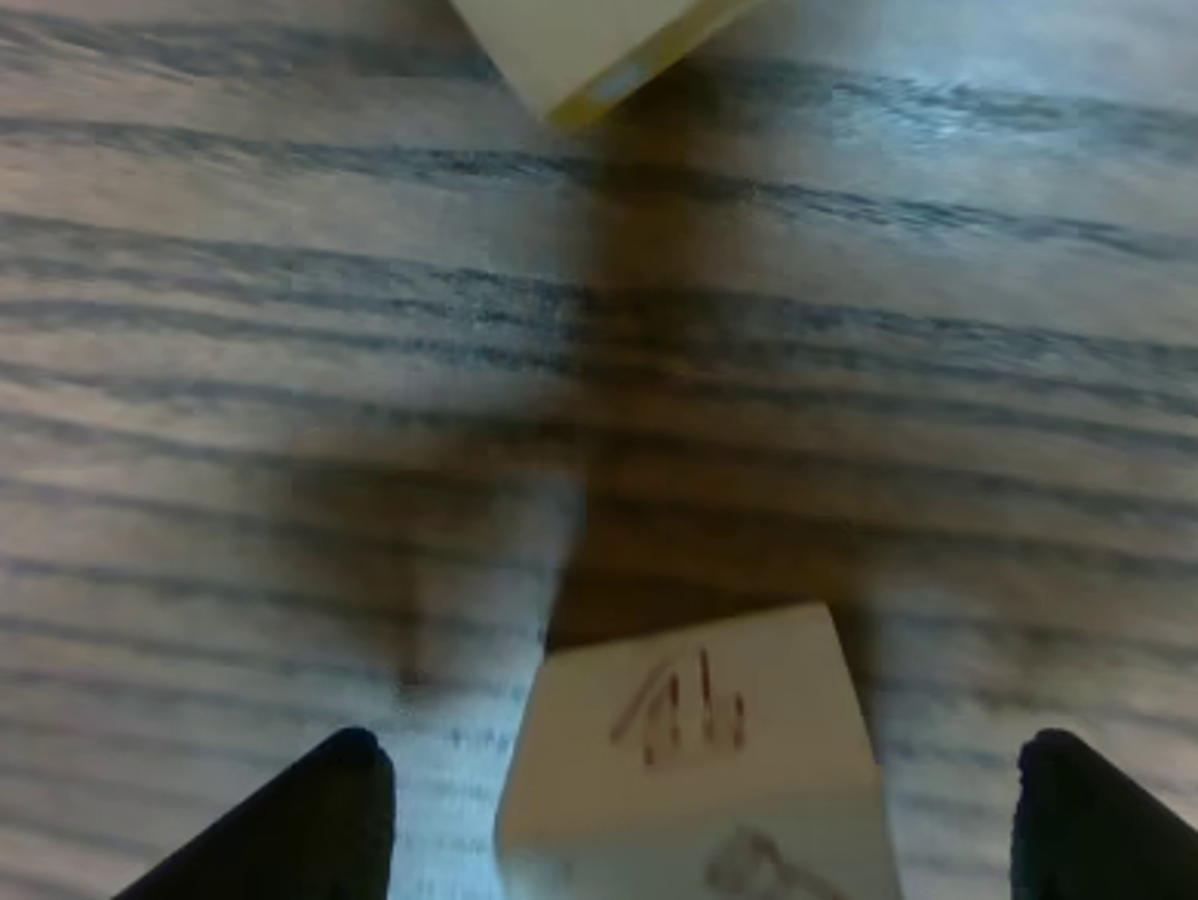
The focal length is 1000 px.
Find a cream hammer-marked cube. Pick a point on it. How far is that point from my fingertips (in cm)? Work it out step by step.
Where the fingertips would meet: at (678, 788), depth ≈ 9.5 cm
Cream hammer-marked cube: at (695, 858), depth ≈ 7.6 cm
Forward = object depth − fingertip depth = 7.6 − 9.5 = -1.9 cm
Right of the fingertips ≈ 0.1 cm
Down from the fingertips ≈ -0.2 cm
Total distance = √(forward² + right² + down²) = √((-1.9)² + 0.1² + (-0.2)²) = 1.9 cm
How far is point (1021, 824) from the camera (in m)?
0.096
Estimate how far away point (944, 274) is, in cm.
9.3
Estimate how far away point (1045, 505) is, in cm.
10.0
